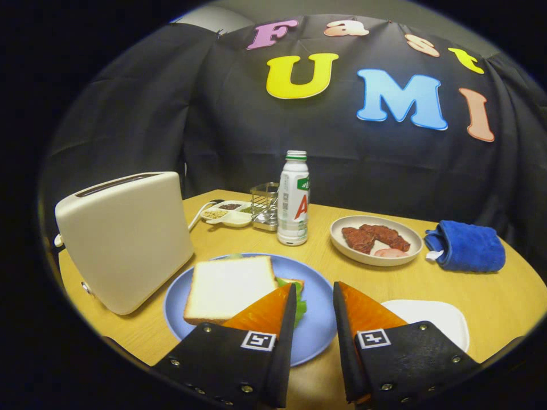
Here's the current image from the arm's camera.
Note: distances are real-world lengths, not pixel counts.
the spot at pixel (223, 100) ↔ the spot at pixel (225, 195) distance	52 cm
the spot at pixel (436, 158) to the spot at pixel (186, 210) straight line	91 cm
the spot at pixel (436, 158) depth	46 cm
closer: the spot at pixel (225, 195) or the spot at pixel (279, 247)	The spot at pixel (279, 247)
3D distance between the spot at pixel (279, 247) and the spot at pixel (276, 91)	70 cm
